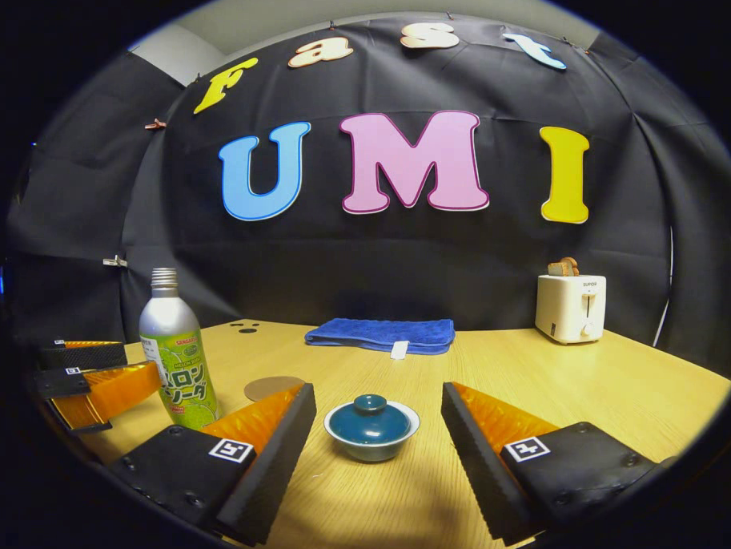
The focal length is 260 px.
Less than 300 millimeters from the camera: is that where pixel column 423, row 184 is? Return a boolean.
false
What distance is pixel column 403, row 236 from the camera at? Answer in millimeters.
about 654 millimeters
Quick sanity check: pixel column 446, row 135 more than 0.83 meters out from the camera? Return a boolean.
false
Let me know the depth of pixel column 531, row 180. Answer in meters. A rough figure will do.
about 0.53 meters
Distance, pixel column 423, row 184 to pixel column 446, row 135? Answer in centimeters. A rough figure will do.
about 17 centimeters
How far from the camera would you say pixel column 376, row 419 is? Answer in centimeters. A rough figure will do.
about 17 centimeters
